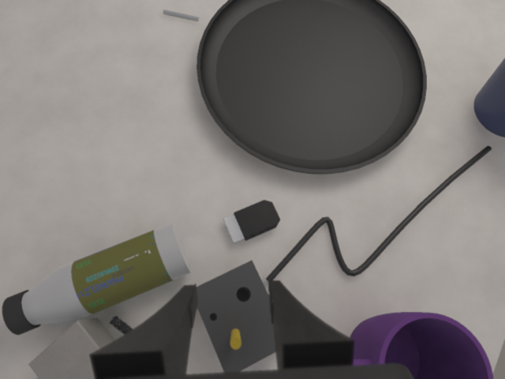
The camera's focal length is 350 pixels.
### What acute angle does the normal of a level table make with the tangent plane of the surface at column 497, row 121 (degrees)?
10 degrees

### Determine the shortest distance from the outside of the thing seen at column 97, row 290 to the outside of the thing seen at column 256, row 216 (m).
0.042 m

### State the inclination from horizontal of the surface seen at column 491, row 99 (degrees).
80 degrees

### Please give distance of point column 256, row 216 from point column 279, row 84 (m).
0.144 m

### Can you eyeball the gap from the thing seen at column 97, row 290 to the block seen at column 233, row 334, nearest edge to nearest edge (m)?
0.014 m

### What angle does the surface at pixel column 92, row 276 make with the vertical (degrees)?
88 degrees

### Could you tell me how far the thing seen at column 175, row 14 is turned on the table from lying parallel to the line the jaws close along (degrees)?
15 degrees

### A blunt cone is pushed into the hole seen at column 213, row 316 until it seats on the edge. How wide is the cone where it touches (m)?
0.005 m

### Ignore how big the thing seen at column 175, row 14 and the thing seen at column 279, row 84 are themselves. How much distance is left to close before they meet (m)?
0.022 m

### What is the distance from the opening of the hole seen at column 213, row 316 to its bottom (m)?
0.008 m

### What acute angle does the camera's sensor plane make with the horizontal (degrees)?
18 degrees

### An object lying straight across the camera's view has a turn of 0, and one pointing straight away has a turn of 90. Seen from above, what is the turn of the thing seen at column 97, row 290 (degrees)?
23 degrees

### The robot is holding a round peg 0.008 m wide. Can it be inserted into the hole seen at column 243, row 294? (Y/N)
Y

